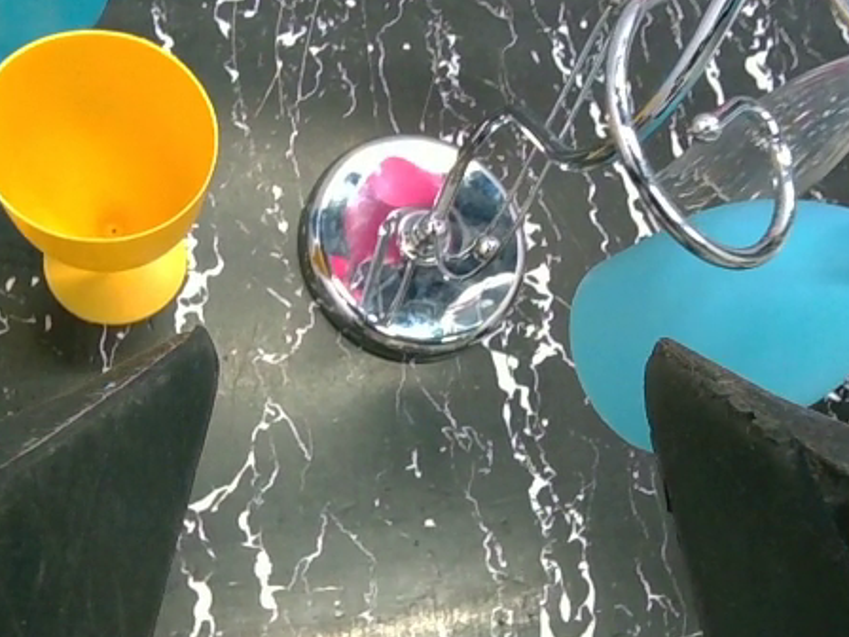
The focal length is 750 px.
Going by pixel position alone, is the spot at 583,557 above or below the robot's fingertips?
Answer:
The spot at 583,557 appears below the robot's fingertips in the photo.
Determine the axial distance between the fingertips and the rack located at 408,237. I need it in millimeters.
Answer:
It's 219 mm.
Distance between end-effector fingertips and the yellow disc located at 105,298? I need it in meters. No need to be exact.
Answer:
About 0.31 m straight-line.
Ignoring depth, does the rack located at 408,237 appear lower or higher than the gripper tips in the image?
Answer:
The rack located at 408,237 is higher in the image.
